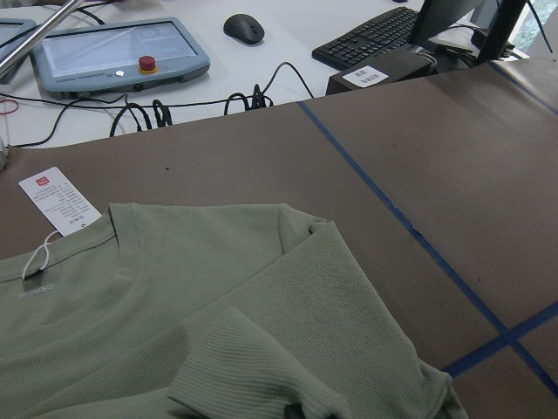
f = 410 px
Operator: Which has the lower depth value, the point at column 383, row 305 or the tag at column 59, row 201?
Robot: the point at column 383, row 305
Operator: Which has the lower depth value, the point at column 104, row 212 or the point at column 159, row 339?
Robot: the point at column 159, row 339
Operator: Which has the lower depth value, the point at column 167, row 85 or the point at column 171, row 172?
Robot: the point at column 171, row 172
